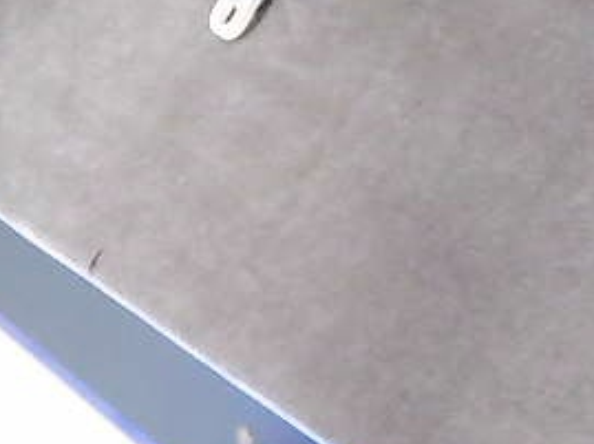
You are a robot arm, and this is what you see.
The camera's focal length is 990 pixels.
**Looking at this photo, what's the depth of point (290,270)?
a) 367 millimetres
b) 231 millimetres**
a) 367 millimetres

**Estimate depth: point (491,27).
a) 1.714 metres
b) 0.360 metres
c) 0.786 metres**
b) 0.360 metres

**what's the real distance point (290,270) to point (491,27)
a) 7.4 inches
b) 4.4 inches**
b) 4.4 inches

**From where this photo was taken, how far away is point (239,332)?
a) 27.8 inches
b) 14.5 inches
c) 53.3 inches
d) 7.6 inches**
b) 14.5 inches

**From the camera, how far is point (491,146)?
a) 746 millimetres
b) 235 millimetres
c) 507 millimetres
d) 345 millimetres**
d) 345 millimetres

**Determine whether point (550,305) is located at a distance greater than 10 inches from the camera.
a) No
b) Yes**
b) Yes

